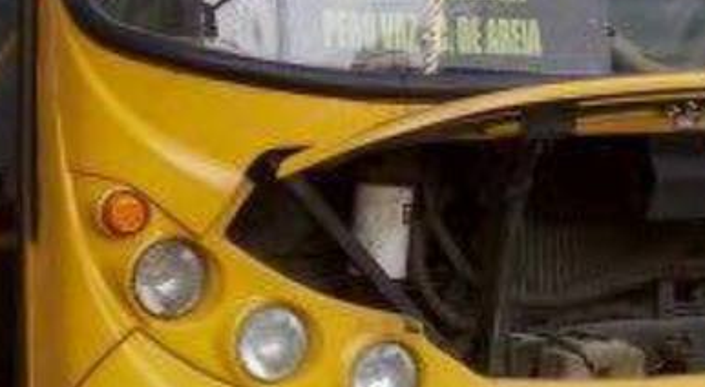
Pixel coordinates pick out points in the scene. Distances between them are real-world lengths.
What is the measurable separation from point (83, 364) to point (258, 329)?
0.32 metres

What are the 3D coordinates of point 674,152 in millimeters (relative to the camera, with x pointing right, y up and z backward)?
(623, 79, -4025)

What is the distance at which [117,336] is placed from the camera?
3827mm

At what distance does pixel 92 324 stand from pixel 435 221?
26.7 inches

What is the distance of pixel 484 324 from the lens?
13.1ft

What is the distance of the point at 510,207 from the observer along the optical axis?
154 inches

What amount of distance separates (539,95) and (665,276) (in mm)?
834

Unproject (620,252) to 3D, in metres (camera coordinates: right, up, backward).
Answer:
(0.55, -0.12, -4.29)

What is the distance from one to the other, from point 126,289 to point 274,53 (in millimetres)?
507

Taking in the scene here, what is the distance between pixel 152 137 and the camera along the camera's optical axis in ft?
12.6

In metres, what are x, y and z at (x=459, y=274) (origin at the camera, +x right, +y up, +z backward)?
(0.21, -0.16, -4.06)

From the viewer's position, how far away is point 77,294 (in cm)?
387

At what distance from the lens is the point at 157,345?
3.83 meters

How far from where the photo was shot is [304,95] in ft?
12.6

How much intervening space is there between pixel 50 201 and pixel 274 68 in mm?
511

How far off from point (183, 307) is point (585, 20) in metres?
0.95

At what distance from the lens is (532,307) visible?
4194 mm

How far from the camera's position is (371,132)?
363 cm
